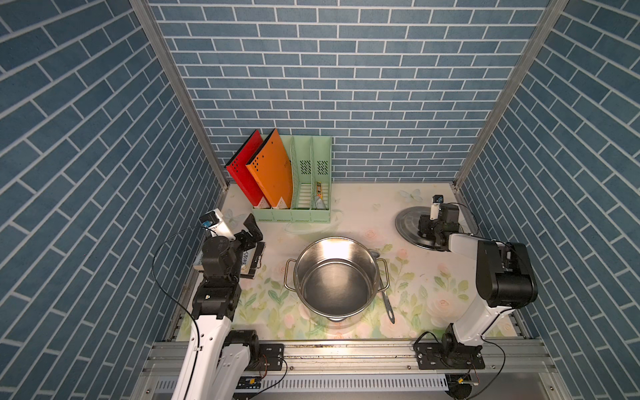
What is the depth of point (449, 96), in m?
0.930
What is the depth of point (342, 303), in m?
0.877
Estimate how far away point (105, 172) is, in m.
0.601
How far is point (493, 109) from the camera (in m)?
0.965
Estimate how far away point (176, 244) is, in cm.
87.4
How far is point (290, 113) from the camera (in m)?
0.981
